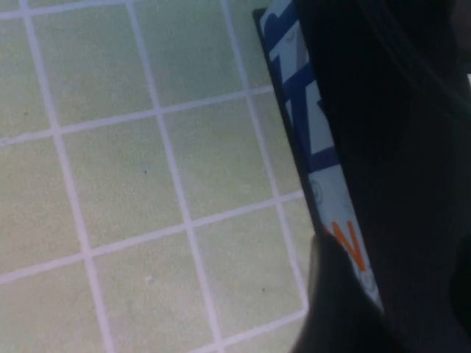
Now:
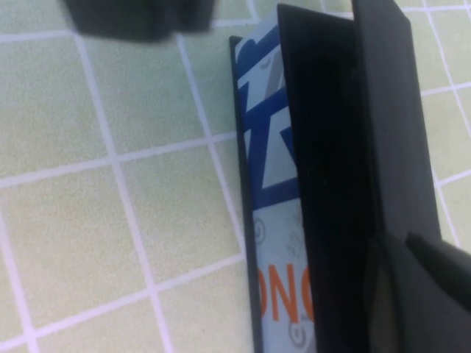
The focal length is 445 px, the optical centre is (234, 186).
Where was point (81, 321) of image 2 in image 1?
[224, 218]
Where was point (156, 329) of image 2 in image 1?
[280, 231]
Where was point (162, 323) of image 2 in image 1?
[284, 227]
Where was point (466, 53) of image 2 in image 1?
out of view
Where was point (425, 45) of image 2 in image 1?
out of view
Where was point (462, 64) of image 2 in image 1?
out of view
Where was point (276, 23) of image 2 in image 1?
out of view
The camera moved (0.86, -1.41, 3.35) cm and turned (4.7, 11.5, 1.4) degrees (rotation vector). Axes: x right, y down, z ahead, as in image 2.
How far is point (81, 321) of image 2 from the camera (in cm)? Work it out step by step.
In image 1: (224, 218)
Lens distortion: small
Without the rotation = (224, 218) rotated by (-4.7, -11.5, -1.4) degrees = (134, 258)
Shift in y = 258 - 321 = -63 px
Pixels from centre = 258 - 186 = 72 px
Depth = (focal length × move down - pixels from centre × move ahead) / shift = (445 × (-1.41) - 72 × 3.35) / (-63) = (-627.45 - 241.2) / (-63) = -868.65 / (-63) = 13.8 cm
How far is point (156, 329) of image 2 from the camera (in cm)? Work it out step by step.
In image 1: (280, 231)
Lens distortion: small
Without the rotation = (280, 231) rotated by (-4.7, -11.5, -1.4) degrees = (192, 268)
Shift in y = 268 - 329 = -61 px
Pixels from centre = 268 - 186 = 82 px
Depth = (focal length × move down - pixels from centre × move ahead) / shift = (445 × (-1.41) - 82 × 3.35) / (-61) = (-627.45 - 274.7) / (-61) = -902.15 / (-61) = 14.8 cm
